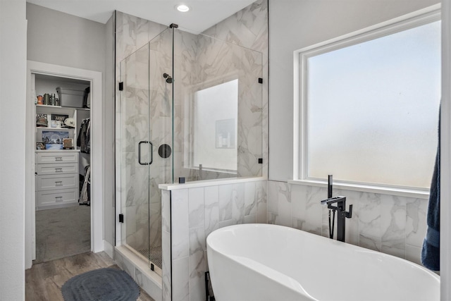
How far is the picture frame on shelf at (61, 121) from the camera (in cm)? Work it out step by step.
Endpoints: (51, 117), (68, 117)
Physical size: about 34.8 cm
Size in pixels = 68 - 51 = 17 px
Focal length: about 280 px
Depth = focal length * physical size / size in pixels = 280 * 34.8 / 17 = 573.2 cm
